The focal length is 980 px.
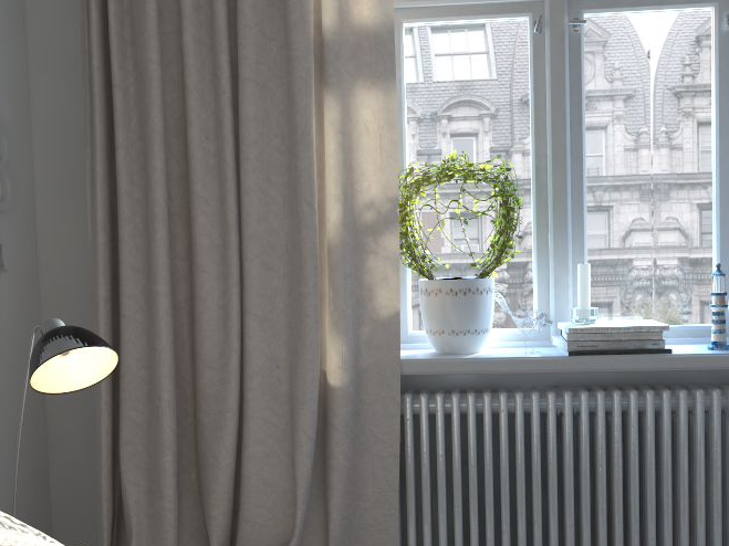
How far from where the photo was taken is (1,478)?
266 centimetres

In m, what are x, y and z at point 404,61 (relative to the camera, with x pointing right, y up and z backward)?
(0.12, 0.62, -2.92)

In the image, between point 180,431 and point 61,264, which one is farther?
point 61,264

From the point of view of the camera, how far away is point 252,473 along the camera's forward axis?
258 cm

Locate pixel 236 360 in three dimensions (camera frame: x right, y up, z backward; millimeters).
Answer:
(-337, -232, -2575)

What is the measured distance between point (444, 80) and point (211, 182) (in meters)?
0.77

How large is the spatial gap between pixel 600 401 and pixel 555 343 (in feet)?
0.74

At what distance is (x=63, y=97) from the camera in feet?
9.56

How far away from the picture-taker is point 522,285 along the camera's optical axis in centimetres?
290

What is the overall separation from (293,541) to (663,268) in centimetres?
132

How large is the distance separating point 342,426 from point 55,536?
3.39ft

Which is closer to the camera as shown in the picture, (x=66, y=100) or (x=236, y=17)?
(x=236, y=17)

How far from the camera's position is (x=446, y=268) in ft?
9.59

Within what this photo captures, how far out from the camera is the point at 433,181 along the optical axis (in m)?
2.73

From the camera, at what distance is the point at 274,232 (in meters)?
2.61

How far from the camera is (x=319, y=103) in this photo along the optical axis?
2650 mm

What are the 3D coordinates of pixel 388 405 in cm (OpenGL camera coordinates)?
(7, -36, -263)

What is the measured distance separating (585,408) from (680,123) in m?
0.88

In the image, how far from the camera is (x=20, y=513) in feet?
9.03

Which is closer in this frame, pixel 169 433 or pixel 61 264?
pixel 169 433

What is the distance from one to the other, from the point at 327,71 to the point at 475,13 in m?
0.57
